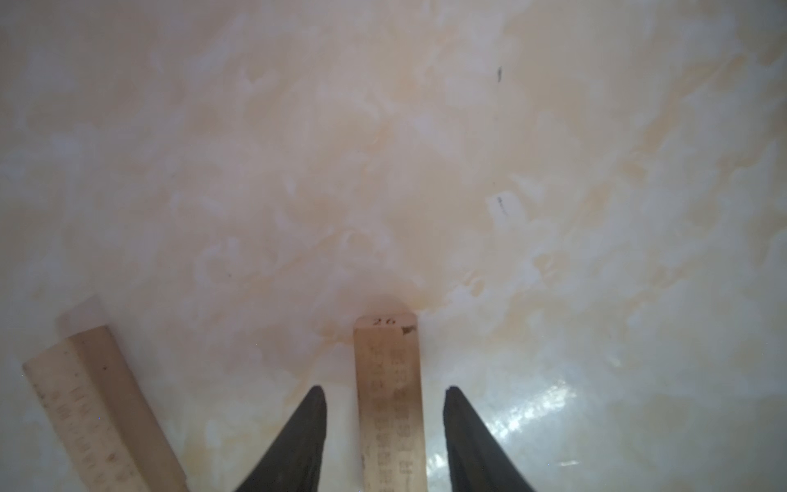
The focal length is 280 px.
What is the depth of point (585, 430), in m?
0.113
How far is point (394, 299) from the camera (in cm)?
11.5
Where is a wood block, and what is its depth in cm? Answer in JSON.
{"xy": [389, 363], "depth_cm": 9.9}
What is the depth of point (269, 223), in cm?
11.6
